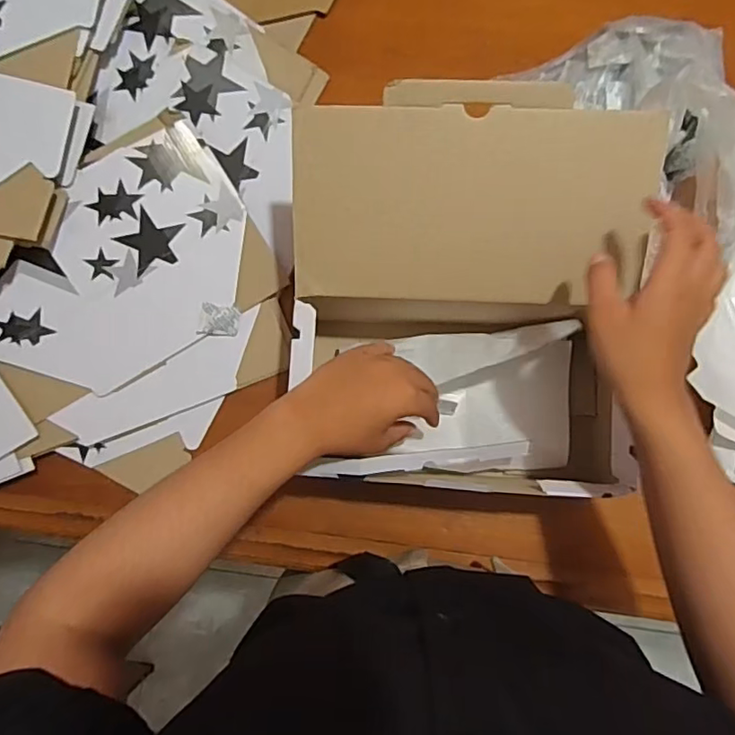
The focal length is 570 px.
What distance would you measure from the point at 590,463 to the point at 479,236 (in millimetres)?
251

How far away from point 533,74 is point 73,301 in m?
0.500

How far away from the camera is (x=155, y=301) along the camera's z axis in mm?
551

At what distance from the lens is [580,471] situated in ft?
1.822

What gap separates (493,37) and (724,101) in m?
0.248

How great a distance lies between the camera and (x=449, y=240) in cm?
46.7

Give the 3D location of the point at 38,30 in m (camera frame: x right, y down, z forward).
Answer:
(-0.297, -0.304, 0.513)

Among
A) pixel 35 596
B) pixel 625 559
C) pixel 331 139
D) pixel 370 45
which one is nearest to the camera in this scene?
pixel 35 596

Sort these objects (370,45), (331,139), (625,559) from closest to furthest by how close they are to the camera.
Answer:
(331,139), (625,559), (370,45)

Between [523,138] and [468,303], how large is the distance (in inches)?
5.30

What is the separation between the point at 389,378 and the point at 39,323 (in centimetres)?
35.2

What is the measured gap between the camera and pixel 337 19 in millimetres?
611

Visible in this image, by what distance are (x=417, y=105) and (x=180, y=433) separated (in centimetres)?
37.5

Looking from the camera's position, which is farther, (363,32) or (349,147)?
(363,32)

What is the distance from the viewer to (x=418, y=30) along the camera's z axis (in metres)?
0.606

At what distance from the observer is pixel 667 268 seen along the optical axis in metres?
0.370

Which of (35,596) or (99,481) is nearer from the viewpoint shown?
(35,596)

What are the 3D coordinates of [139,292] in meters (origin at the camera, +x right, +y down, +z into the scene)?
(-0.220, -0.073, 0.549)

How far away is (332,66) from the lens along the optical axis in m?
0.604

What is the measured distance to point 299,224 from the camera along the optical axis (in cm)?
45.7

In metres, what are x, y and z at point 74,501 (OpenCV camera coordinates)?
(-0.297, 0.135, 0.573)

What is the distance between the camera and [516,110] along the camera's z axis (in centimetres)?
42.2

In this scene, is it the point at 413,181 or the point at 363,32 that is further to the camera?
the point at 363,32
